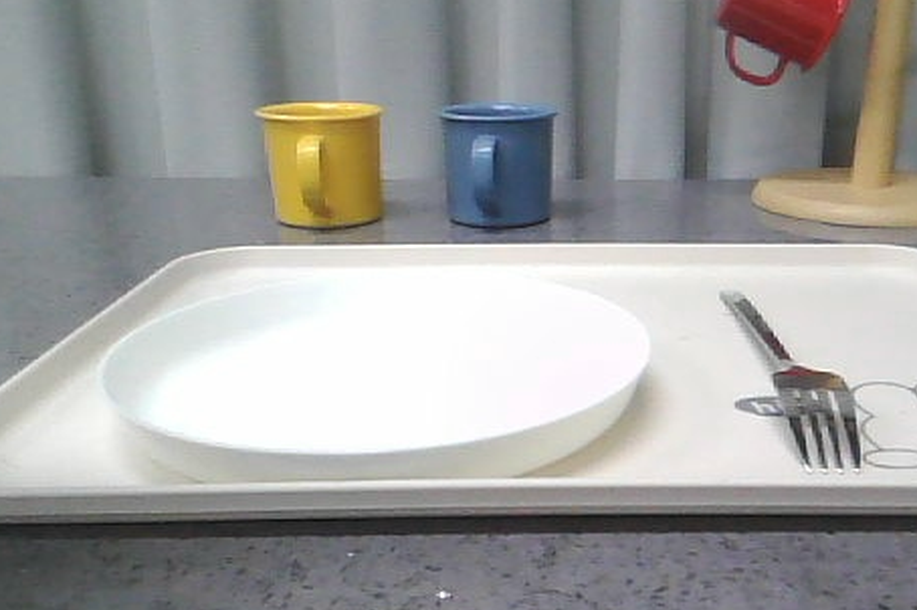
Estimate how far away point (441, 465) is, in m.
0.269
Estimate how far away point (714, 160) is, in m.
0.795
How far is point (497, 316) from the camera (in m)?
0.423
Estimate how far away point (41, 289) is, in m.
0.804
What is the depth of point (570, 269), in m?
0.507
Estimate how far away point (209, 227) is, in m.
0.787
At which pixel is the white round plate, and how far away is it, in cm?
(196, 384), 36.2 cm
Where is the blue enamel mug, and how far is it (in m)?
(497, 152), 0.592 m
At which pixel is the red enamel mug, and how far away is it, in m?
(792, 7), 0.608 m
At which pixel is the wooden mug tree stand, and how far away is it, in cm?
(869, 192), 66.5 cm
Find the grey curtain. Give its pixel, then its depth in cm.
(39, 67), 74.7 cm
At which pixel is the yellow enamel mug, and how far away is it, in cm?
(324, 154), 58.9 cm
